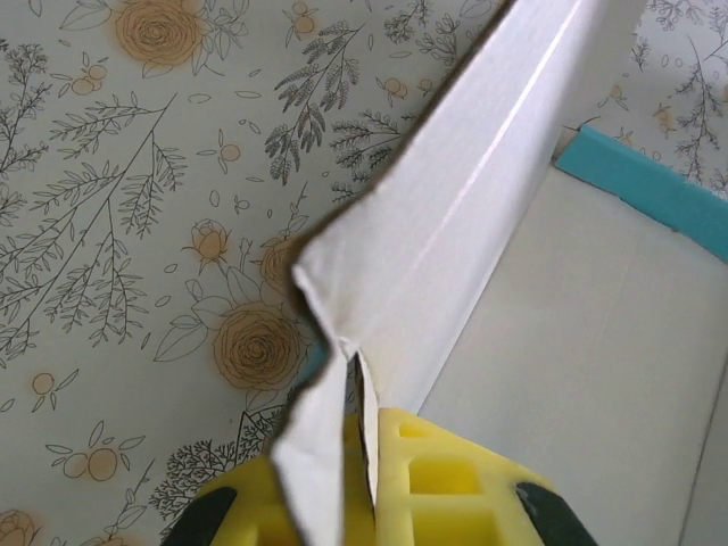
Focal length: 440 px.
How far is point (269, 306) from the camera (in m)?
0.211
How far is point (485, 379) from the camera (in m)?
0.213
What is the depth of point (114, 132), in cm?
21.4
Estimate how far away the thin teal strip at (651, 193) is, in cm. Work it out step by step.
Actual size ≈ 2.8 cm
Endpoints: (641, 212), (667, 167)
Size in the image = √((667 − 641)² + (212 − 167)²) = 52 px
Depth = focal length × actual size ÷ size in the image = 440 × 2.8 ÷ 52 = 23.7 cm
